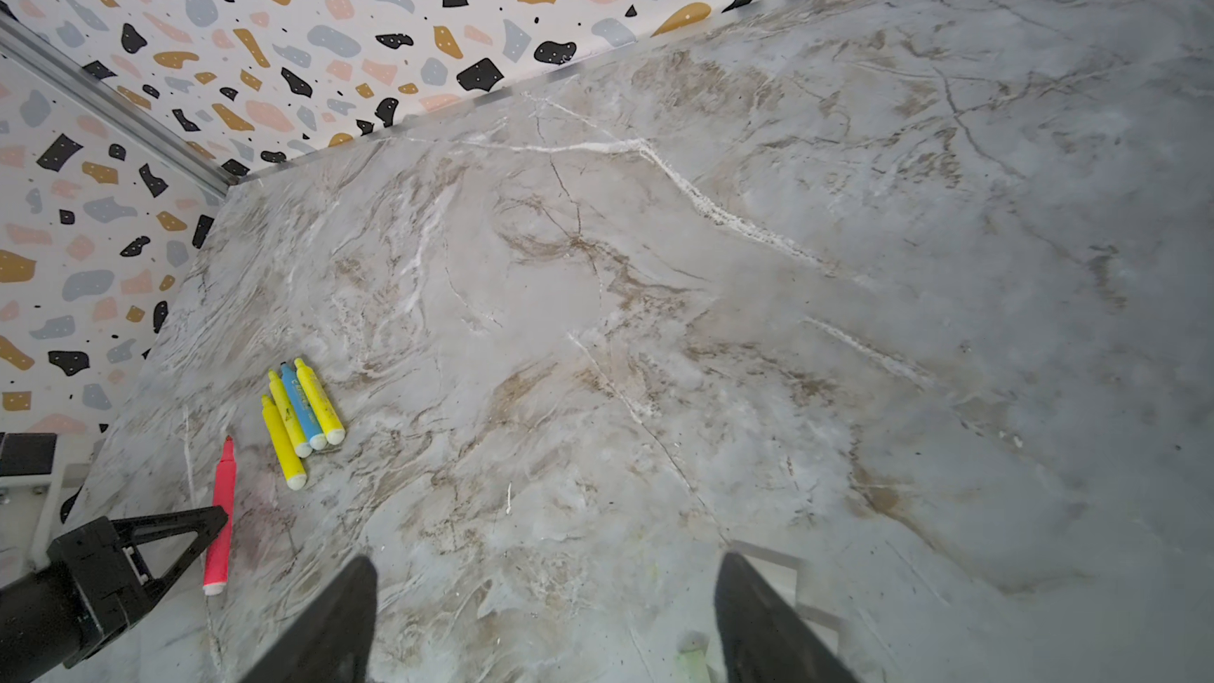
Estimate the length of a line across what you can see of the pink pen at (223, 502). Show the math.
Physical span ≈ 14.2 cm
Edge pixels: (214, 594), (230, 437)
Span in pixels = √((230 - 214)² + (594 - 437)²) = 158 px
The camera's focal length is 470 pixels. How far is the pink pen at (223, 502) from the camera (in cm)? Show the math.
Distance = focal length · physical span / span in pixels = 470 · 14.2 / 158 = 42.2 cm
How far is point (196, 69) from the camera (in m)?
0.624
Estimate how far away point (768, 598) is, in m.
0.078
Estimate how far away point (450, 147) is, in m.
0.539
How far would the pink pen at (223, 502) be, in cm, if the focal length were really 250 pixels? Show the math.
Distance = focal length · physical span / span in pixels = 250 · 14.2 / 158 = 22.5 cm
